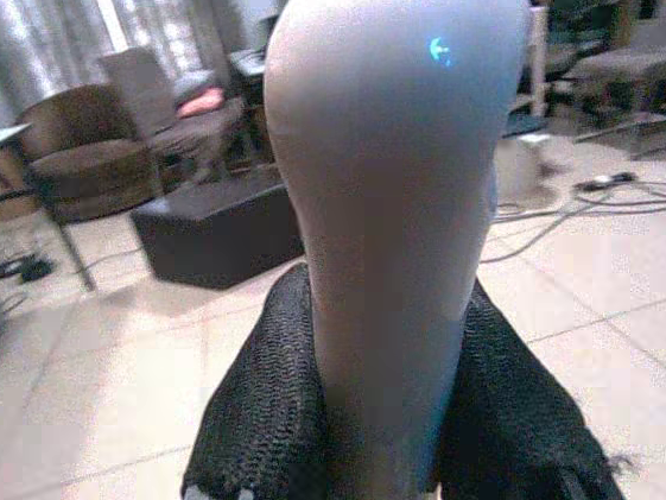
Input: the depth at the point @ [392, 184]?
Output: around 6.3 centimeters
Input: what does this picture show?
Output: A smooth, pale, rounded object sits upright between two black textured gripper fingers, with a cluttered room behind it.
Input: Give the 3D distance separating the surface at [357, 449] and the surface at [387, 455].
Output: around 0.4 centimeters
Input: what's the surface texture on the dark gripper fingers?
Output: They have a black, woven-looking mesh texture.
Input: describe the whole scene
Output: A pale, smooth object with a bulging top fills the middle of the view between two black gripper fingers. Behind it is a room with a light tiled floor, cables lying around, a dark box-like object and several chairs. Curtains hang at the upper left, and the background is a bit blurry.
